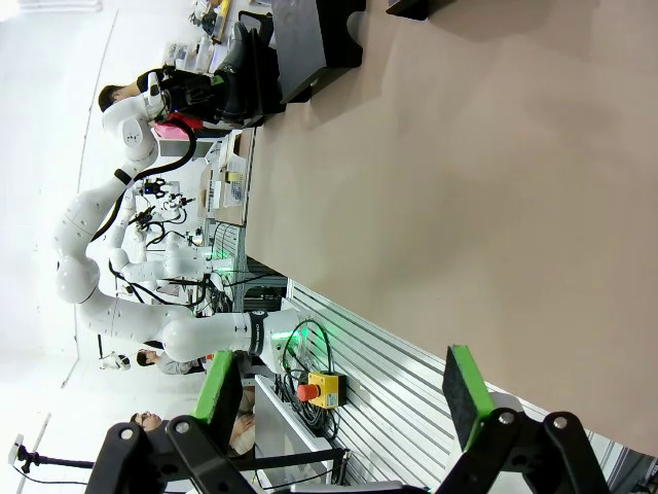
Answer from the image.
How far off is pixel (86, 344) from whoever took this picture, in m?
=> I'd estimate 4.02 meters.
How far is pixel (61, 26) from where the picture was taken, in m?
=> Looks like 3.81 meters.
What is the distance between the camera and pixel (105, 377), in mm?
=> I'd estimate 3817 millimeters.
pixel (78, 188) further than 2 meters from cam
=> Yes
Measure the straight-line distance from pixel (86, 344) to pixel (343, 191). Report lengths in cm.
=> The distance is about 485 centimeters.
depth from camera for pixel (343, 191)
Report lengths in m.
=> Pixel (343, 191) sits about 0.58 meters away.
